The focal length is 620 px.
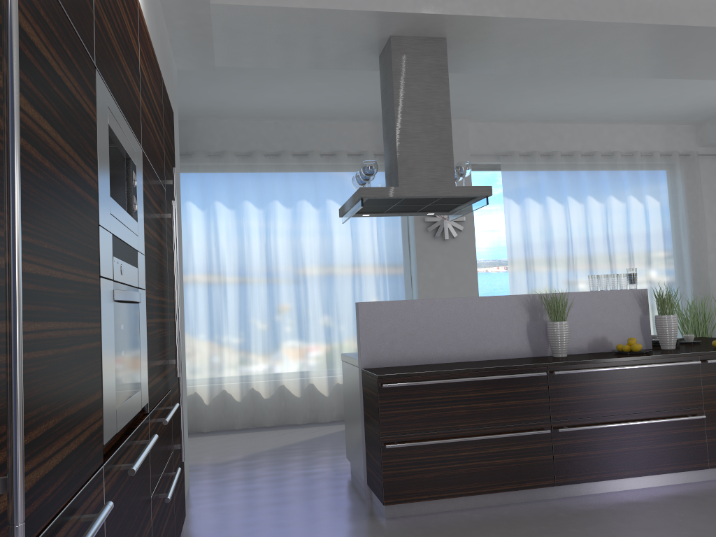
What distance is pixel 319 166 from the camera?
23.6 feet

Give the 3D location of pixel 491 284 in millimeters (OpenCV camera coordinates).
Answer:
(1671, 196, 7737)

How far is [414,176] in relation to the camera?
4403mm

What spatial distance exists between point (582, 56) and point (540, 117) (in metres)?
2.67

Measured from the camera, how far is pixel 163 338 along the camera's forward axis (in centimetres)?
282

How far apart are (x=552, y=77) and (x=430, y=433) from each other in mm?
4189

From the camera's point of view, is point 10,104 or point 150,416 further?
point 150,416

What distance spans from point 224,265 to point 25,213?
601 centimetres

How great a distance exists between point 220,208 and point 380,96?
2155 mm

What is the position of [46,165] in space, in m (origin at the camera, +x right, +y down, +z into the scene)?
(-0.57, -0.19, 1.13)

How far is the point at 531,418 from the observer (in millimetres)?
3865

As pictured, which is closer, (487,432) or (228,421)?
(487,432)

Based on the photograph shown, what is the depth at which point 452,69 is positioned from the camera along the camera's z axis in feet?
16.9

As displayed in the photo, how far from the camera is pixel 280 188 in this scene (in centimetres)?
712

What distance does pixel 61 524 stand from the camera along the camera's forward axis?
1147mm

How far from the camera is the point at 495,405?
383 cm

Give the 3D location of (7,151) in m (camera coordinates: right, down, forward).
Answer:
(-0.47, -0.16, 0.83)

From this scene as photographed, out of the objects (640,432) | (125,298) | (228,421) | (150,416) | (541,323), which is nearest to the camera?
(125,298)

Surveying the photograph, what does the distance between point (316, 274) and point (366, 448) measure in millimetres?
3233

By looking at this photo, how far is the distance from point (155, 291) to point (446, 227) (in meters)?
5.11

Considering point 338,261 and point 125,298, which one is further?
point 338,261

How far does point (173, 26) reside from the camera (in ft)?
13.6

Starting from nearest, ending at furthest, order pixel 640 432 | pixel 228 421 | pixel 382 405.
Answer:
pixel 382 405 → pixel 640 432 → pixel 228 421
